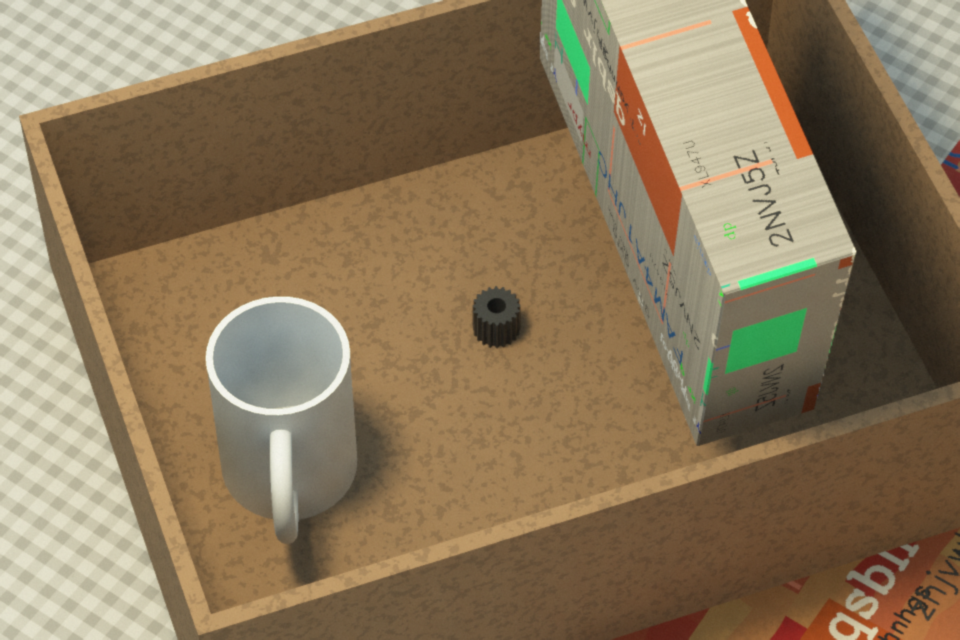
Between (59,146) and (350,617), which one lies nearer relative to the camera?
(350,617)

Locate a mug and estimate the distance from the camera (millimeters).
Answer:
(286,443), 1307 millimeters

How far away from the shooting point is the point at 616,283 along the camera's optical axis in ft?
4.781

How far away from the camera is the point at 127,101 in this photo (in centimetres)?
137.8

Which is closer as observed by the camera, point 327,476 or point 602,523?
point 602,523

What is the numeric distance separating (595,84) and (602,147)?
3.8 cm

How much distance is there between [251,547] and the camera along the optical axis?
1368 millimetres

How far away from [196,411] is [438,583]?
0.220 metres

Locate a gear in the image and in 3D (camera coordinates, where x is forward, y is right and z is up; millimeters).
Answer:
(496, 317), at (1420, 8, 1)

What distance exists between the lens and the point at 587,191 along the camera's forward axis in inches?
58.72

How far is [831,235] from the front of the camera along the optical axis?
118.4 cm

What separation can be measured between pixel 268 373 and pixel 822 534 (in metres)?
0.275

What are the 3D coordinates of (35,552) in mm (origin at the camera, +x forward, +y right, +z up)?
(1370, -212, -111)

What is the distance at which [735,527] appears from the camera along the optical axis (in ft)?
4.257

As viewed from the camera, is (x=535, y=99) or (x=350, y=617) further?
(x=535, y=99)

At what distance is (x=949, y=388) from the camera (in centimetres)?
127.8

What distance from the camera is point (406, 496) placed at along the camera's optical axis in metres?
1.384

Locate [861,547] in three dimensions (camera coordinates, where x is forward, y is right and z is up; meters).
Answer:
(1.357, 0.180, -0.107)

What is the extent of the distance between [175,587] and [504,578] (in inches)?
5.67
